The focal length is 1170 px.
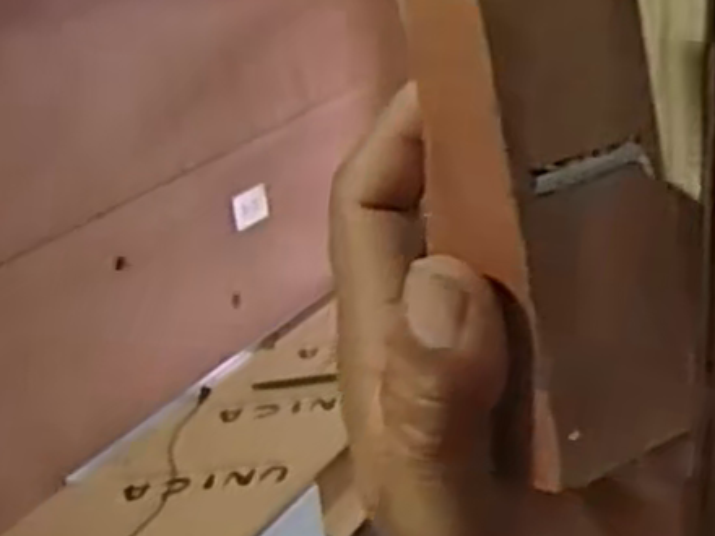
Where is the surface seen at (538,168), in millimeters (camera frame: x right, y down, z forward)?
(35, -19, 222)

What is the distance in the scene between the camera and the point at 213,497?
221.3 cm

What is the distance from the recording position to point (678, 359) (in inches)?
10.07

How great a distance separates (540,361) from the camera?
226 millimetres

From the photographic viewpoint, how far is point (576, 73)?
0.23 metres

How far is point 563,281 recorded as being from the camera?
230 mm

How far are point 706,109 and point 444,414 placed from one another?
0.11 m

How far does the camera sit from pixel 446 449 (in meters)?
0.23

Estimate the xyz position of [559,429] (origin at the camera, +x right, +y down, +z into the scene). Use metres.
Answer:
(0.040, 0.032, 0.229)

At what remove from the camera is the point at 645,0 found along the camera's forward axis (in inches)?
10.73

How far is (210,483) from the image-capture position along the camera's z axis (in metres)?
2.22

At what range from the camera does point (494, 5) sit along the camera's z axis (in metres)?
0.21

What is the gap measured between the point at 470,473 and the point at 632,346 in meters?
0.04

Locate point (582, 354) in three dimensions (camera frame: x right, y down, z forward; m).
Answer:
(0.046, 0.018, 0.235)
